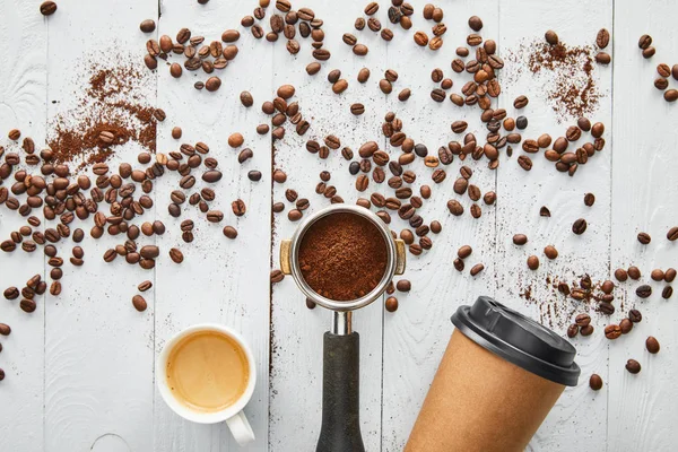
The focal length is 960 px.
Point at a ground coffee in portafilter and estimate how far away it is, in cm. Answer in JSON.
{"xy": [342, 257], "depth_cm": 63.6}
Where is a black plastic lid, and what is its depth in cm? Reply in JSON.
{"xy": [519, 340], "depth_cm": 59.2}
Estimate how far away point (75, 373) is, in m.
0.70
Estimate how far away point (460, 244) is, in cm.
69.0
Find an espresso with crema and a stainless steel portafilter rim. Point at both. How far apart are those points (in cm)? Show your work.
Espresso with crema: pixel (207, 371), depth ≈ 66.3 cm
Stainless steel portafilter rim: pixel (332, 302), depth ≈ 63.2 cm
Offset in the image plane ≈ 10.0 cm
Depth offset = 66.3 − 63.2 = 3.1 cm
Distance = √(offset in the image plane² + depth offset²) = √(10.0² + 3.1²) = 10.5 cm
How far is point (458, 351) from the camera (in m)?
0.62
